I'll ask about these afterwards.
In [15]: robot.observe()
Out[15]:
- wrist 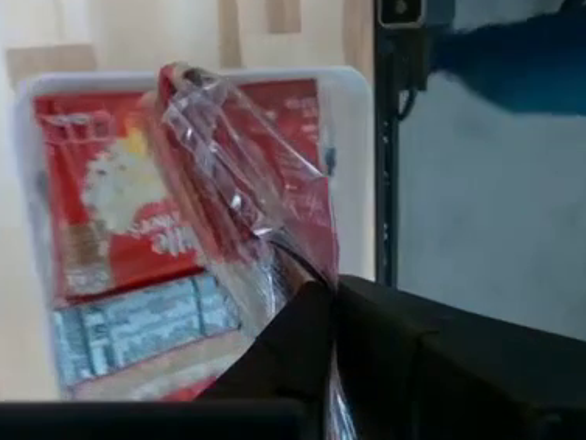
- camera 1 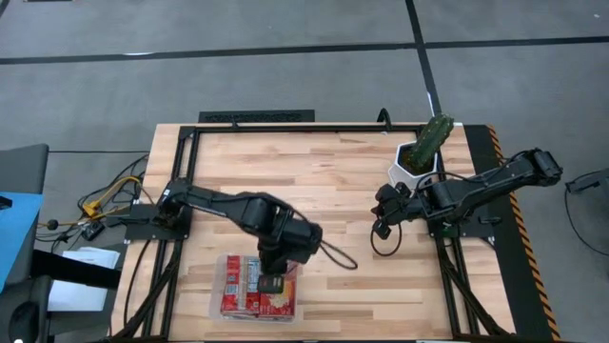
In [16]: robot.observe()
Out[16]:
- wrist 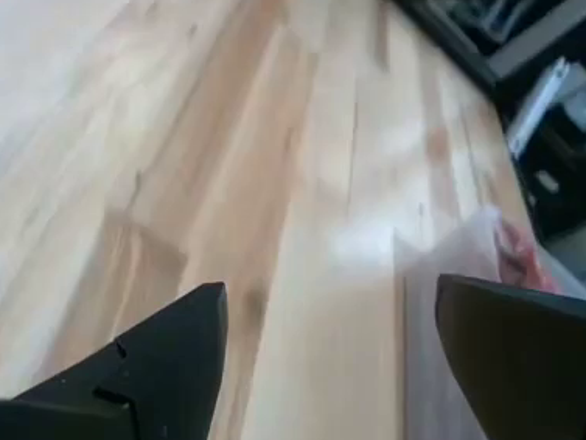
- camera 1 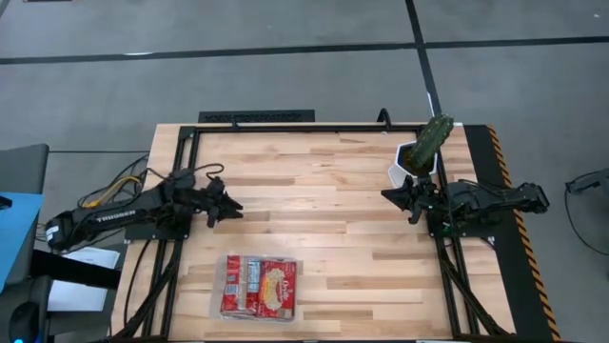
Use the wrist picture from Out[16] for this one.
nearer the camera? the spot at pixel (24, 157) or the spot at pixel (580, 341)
The spot at pixel (580, 341)
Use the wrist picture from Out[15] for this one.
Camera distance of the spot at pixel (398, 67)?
14.0 in
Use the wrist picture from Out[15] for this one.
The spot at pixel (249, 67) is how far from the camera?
12.8 in
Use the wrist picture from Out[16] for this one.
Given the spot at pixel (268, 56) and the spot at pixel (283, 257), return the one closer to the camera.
The spot at pixel (283, 257)
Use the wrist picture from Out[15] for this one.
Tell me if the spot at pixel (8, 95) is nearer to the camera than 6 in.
Nope
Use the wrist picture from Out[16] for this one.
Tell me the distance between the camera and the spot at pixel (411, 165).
19.6 in
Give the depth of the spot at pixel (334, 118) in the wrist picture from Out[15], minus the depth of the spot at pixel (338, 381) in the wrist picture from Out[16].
3.6 in
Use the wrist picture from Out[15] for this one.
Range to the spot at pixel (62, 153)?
9.6 in
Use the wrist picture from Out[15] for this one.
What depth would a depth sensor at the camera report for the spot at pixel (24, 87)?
10.8 in
